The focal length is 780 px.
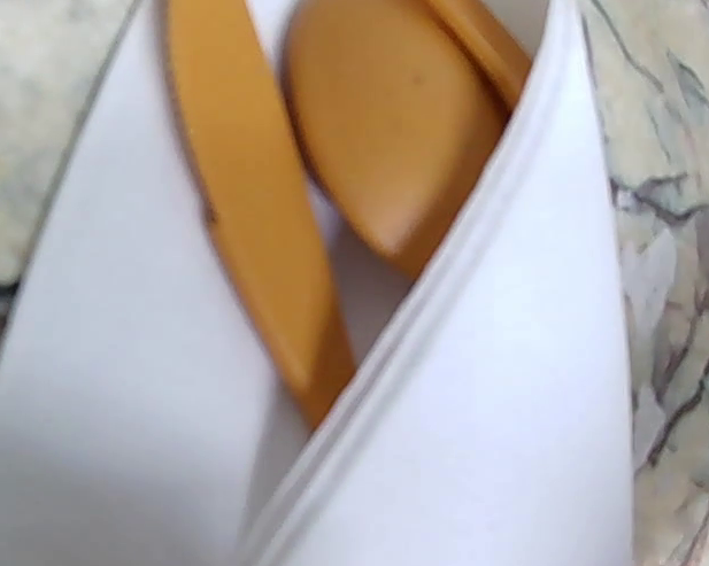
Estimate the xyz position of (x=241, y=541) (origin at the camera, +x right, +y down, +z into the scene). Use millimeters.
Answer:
(-12, 29, 82)

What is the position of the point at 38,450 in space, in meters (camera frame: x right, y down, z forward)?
(-0.030, 0.016, 0.067)

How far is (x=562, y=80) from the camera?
0.308ft

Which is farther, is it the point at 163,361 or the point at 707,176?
the point at 707,176

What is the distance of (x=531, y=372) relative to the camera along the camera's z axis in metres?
0.10

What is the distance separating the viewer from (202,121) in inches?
3.01

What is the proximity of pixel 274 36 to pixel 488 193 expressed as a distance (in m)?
0.03

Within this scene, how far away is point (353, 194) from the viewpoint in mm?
85

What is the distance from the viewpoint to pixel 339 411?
0.282 ft

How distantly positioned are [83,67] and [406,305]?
0.04 meters

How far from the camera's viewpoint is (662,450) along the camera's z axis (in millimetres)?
182

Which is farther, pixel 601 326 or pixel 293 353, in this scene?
pixel 601 326

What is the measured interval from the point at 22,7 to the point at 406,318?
53 millimetres

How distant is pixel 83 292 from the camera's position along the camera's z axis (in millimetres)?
71

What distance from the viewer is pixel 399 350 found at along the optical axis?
8.6 cm

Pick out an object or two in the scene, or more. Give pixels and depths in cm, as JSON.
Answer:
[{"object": "rounded spoon bowl", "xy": [382, 121], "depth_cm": 8.6}, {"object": "napkin", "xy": [94, 479], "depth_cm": 7.1}]

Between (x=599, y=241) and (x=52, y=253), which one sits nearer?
(x=52, y=253)

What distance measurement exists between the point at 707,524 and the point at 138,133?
0.729 feet
